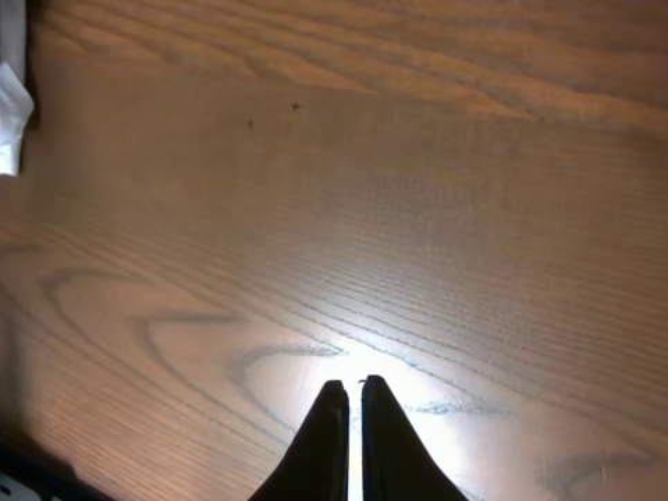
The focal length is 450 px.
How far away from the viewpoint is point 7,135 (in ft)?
1.295

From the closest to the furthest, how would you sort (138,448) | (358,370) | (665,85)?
(665,85) → (358,370) → (138,448)

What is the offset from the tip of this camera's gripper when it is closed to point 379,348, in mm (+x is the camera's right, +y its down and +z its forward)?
(28, 33, 216)

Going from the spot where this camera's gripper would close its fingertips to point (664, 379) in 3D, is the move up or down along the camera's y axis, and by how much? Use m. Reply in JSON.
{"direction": "down", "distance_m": 0.039}

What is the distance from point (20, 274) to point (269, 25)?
1.083ft

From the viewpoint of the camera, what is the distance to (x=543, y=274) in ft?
0.888

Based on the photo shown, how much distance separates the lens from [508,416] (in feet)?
0.925

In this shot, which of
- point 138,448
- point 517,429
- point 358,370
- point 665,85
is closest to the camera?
point 665,85

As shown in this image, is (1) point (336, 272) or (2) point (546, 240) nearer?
(2) point (546, 240)

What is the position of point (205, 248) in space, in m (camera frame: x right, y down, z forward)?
(-0.101, -0.002, 0.359)

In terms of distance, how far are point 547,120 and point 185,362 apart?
12.56 inches

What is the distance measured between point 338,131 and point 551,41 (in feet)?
0.468

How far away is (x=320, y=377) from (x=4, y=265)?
33.7cm

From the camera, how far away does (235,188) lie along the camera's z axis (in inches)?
13.61

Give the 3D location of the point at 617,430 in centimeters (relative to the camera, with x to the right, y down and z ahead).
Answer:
(16.8, 10.7, 26.0)

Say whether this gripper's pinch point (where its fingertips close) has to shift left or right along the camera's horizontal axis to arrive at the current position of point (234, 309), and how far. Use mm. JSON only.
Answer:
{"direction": "left", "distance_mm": 80}

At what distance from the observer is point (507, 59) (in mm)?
272

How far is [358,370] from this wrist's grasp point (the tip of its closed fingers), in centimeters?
22.9

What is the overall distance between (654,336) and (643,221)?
0.066 metres

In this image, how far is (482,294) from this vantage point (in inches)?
11.20

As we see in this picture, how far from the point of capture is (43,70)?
1.347 ft

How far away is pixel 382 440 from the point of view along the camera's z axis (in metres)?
0.066

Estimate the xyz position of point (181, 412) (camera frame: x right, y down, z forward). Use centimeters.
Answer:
(-12.5, 13.4, 37.6)

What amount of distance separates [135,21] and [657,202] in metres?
0.401

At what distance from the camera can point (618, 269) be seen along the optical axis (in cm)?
25.6

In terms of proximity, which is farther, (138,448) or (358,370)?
(138,448)
